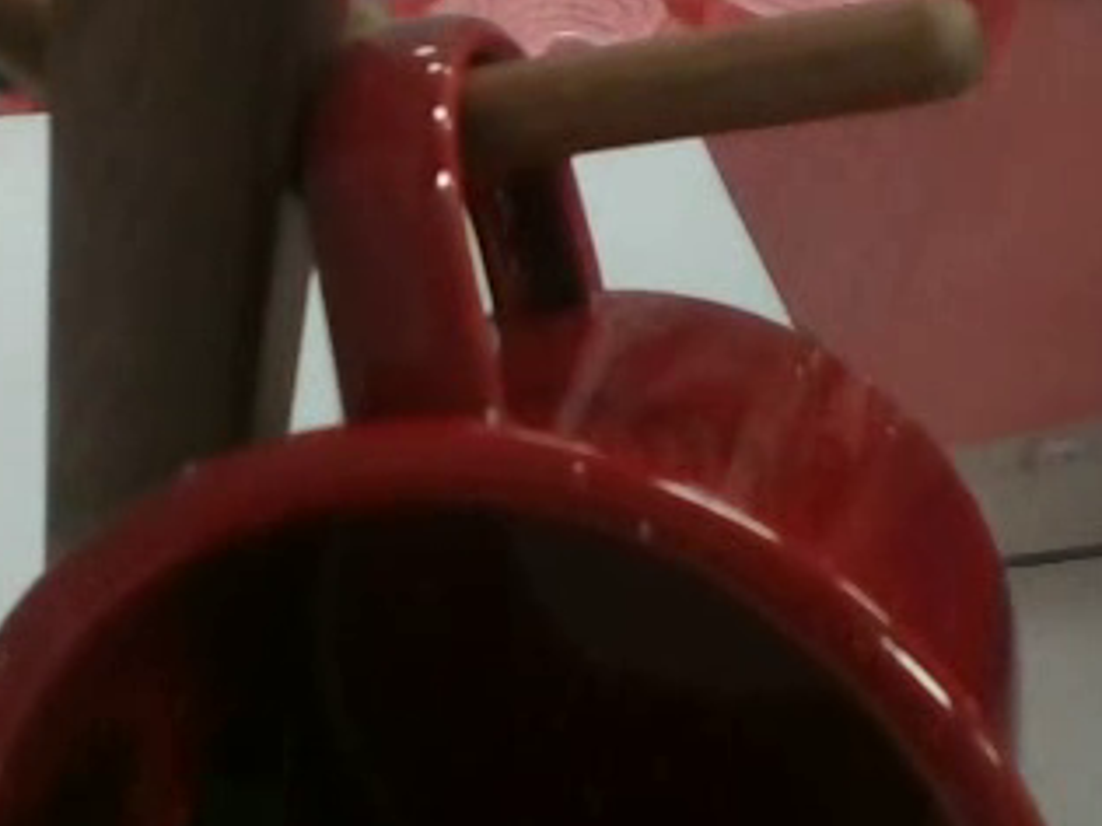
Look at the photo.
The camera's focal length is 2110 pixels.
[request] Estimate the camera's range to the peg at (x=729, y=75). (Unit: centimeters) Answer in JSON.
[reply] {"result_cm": 17.8}
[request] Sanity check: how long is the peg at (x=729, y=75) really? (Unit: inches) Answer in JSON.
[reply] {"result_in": 1.7}
